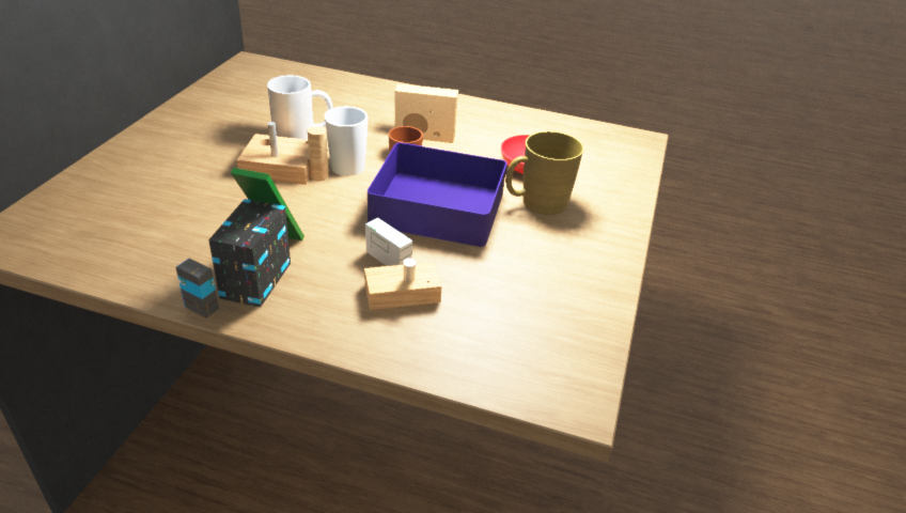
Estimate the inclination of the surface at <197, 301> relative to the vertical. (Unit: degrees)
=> 0
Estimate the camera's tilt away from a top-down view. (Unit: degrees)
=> 52
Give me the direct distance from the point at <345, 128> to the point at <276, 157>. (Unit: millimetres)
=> 132
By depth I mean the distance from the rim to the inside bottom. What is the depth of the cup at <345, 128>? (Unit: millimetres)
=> 95
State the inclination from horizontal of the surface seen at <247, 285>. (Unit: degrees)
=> 90
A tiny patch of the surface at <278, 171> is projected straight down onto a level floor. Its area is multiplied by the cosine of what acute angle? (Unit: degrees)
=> 90
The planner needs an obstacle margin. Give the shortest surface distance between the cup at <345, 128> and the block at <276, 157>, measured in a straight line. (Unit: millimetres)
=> 24
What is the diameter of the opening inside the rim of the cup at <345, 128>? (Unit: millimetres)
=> 65
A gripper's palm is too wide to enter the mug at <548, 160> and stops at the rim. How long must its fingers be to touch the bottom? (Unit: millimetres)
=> 100
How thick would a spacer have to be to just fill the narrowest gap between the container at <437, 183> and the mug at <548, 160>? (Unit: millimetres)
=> 5
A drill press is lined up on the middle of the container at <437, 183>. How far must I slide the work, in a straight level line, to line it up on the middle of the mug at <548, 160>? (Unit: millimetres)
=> 181
